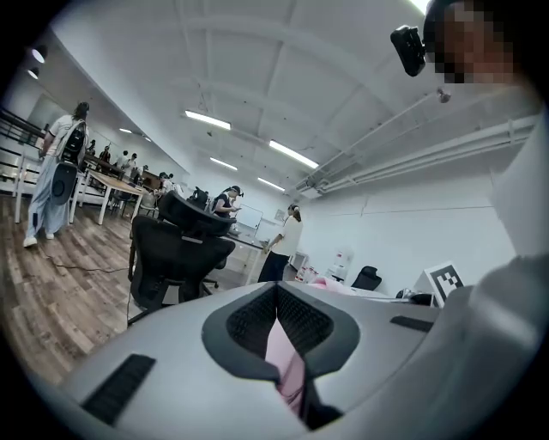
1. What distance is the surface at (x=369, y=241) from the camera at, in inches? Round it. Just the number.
87
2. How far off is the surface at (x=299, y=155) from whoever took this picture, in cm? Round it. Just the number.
265
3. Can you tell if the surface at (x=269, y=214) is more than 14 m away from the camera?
Nope.
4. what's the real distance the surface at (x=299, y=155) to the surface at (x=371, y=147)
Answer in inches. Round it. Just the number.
67
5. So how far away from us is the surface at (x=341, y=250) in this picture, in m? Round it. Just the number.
2.52
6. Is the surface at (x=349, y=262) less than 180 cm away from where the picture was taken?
Nope.
